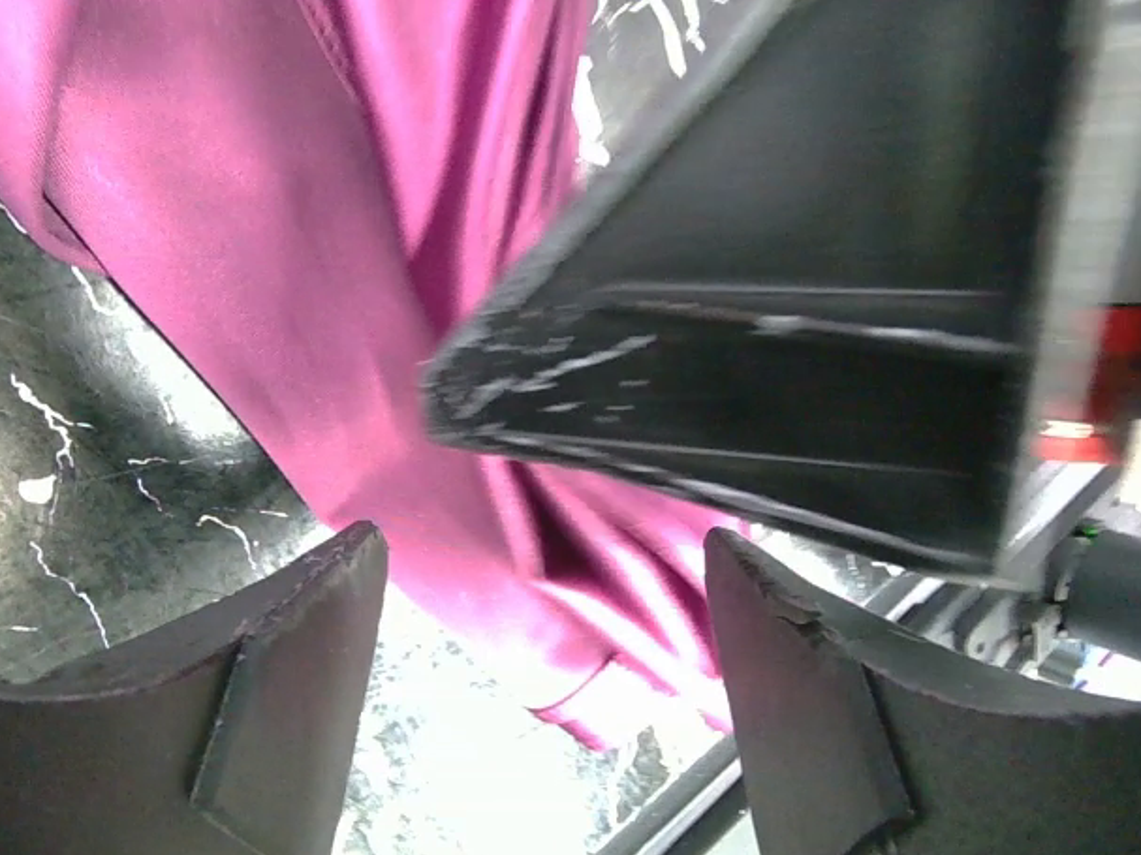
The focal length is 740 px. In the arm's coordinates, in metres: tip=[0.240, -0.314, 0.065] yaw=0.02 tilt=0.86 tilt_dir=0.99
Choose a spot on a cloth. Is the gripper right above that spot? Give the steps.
Cloth: at (303, 173)
Where the gripper would land: (450, 492)
Offset right in the picture ≈ -0.031 m
Offset up in the picture ≈ 0.076 m
Picture right, in the arm's axes = (cos(yaw), sin(yaw)) = (cos(0.02), sin(0.02)) = (1.000, 0.020)
Picture up, in the arm's axes = (-sin(yaw), cos(yaw)) = (-0.020, 1.000)
Move = offset right × picture right + offset up × picture up = -0.031 × (1.000, 0.020) + 0.076 × (-0.020, 1.000) = (-0.033, 0.075) m
Goal = tip + move = (0.240, -0.314) + (-0.033, 0.075) = (0.207, -0.239) m
Distance to move = √((-0.033)² + 0.075²) = 0.082 m
Lined up (within 0.02 m)? 0.082 ≥ 0.02, so no
